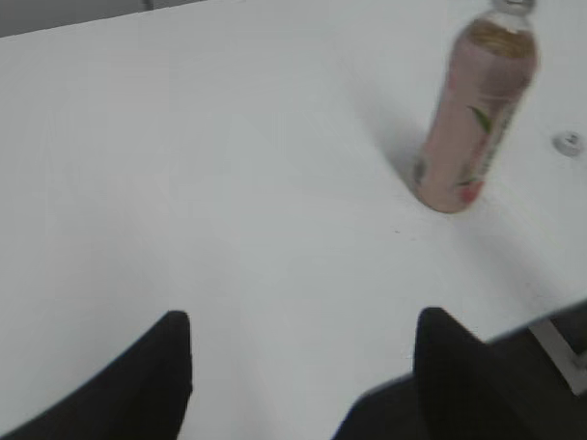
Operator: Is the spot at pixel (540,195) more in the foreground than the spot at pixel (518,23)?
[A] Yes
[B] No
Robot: B
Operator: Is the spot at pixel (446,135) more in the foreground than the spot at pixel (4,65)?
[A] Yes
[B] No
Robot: A
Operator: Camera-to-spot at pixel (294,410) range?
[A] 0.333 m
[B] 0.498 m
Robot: A
